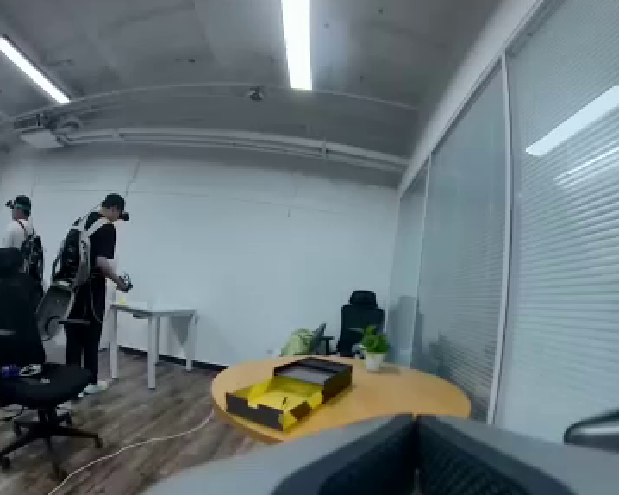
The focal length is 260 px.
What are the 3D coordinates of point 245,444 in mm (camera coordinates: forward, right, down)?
(1587, -538, 1313)

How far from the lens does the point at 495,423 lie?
1.997 ft

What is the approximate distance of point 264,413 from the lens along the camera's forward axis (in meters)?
0.608

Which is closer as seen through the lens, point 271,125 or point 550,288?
point 550,288

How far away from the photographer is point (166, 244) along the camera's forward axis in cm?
358.4

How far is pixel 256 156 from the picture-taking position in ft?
12.080

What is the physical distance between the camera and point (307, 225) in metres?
3.394

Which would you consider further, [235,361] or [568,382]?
[235,361]

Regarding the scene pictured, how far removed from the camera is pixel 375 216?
129.56 inches

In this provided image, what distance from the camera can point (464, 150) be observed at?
4.325 ft

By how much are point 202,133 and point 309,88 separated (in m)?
1.524

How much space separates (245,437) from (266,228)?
2.368 m

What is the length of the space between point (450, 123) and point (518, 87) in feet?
2.548

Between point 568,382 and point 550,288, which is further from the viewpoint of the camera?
point 550,288

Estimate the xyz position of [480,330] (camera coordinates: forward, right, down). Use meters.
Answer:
(0.855, 0.674, 0.334)

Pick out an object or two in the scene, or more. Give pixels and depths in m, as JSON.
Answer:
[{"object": "box", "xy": [288, 390], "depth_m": 0.840}]

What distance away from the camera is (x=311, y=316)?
10.418 feet

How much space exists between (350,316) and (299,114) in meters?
2.597
